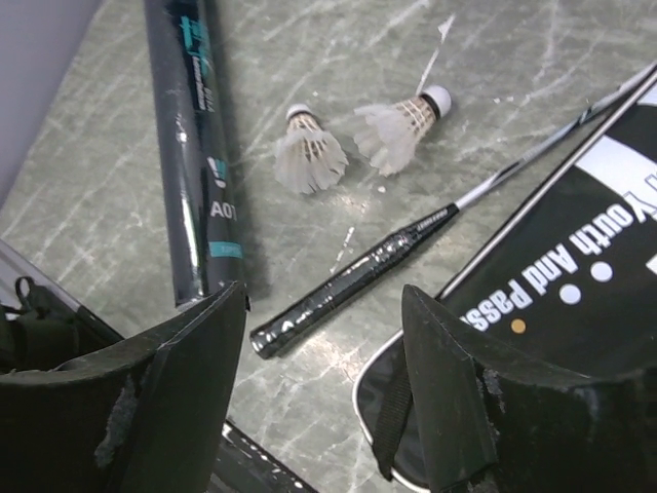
Prompt: Which vertical line of a 3x3 composition grid lies closer to the dark tube: left or right?
Response: Left

Prompt: If the goal is to get the dark tube farther from the photo's vertical midline, should I tap its left or right side?
Response: Right

Prompt: A scan reads the image's pixels row by row starting from the bottom. Which does it reach first, the dark tube or the black racket handle?
Response: The black racket handle

